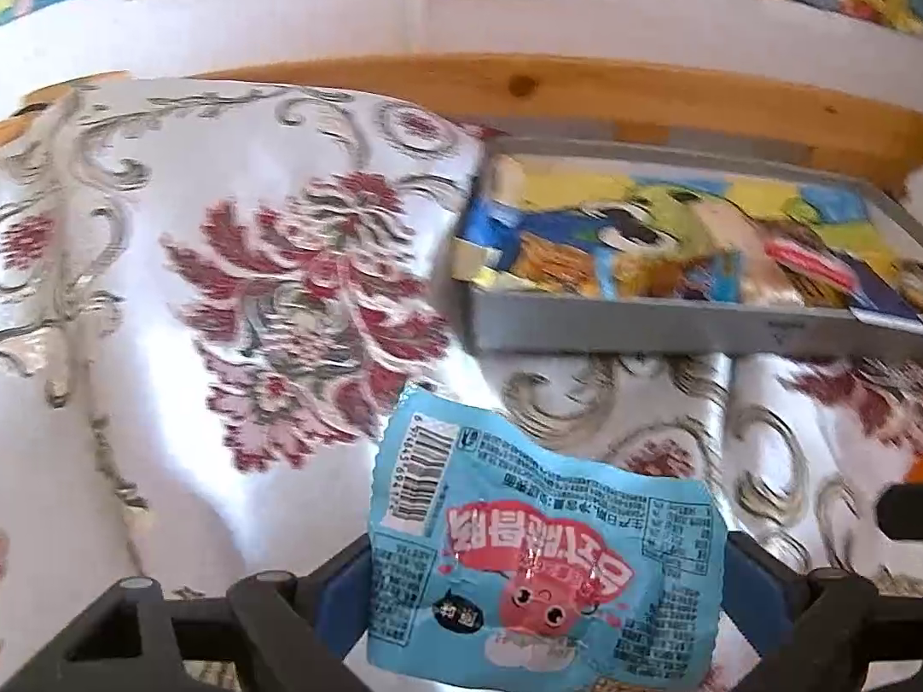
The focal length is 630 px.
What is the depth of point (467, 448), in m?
0.147
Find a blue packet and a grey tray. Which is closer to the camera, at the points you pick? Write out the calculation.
Blue packet: pixel (525, 570), depth ≈ 13.6 cm
Grey tray: pixel (506, 319), depth ≈ 33.2 cm
Compare the depths: 13.6 < 33.2
Closer: blue packet
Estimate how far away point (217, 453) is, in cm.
23.6
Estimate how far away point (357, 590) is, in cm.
12.2
